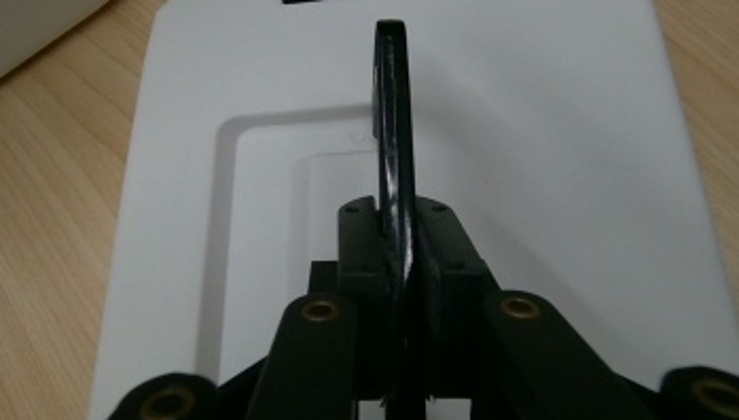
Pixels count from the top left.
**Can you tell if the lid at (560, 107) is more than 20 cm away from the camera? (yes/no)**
no

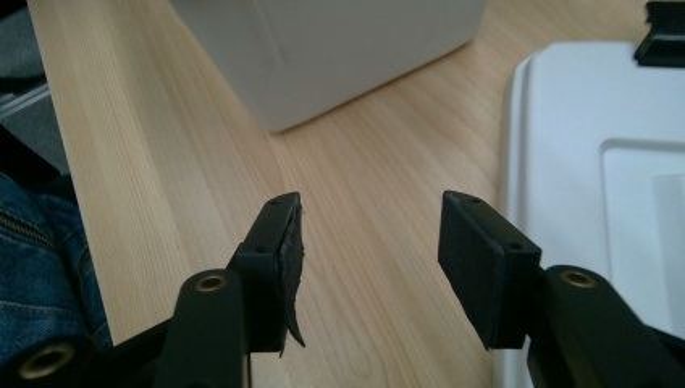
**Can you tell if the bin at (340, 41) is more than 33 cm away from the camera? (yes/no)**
no

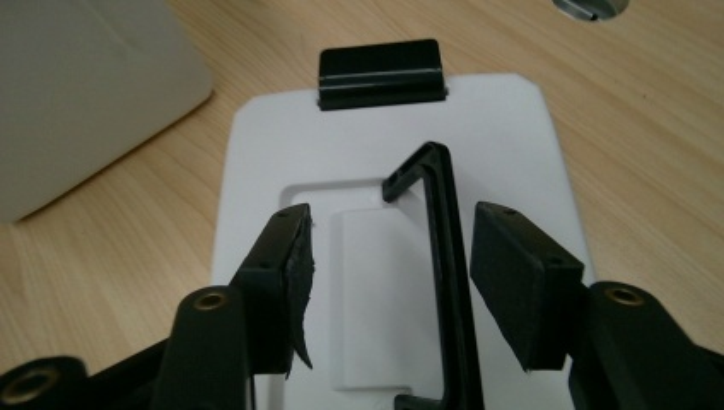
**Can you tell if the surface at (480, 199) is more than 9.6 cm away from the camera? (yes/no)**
yes

